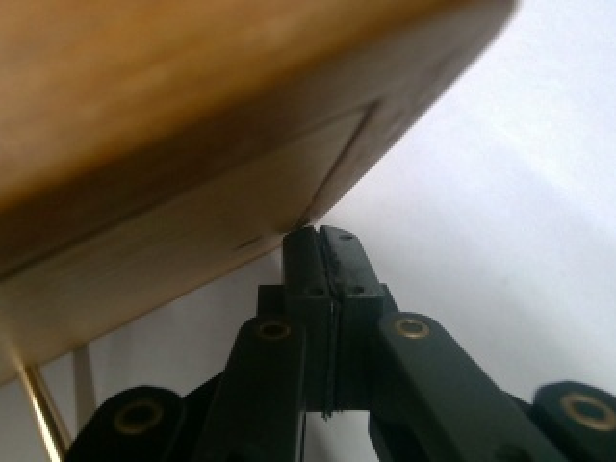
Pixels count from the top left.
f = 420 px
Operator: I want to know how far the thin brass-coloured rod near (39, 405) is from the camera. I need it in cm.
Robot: Roughly 11.9 cm.
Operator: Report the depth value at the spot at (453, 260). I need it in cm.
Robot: Approximately 13.2 cm.
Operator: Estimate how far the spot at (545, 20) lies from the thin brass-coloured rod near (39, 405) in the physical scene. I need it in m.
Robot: Around 0.232 m, point to point.
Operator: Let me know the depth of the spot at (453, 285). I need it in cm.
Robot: Around 12.8 cm.
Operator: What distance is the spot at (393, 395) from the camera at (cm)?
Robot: I'd say 6.4 cm.
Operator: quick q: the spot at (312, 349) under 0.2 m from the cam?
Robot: Yes.
